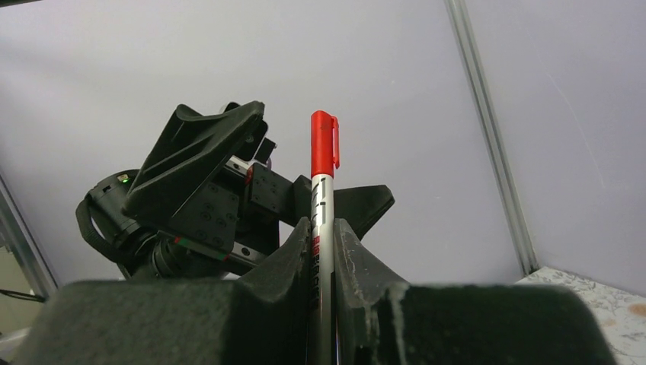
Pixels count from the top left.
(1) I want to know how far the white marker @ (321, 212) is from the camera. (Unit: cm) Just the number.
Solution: 13.9
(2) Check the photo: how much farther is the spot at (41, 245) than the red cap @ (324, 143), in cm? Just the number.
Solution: 44.4
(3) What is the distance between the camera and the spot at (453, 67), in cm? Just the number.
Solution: 81.1
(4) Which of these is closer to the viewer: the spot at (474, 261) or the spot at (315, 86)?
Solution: spot at (315, 86)
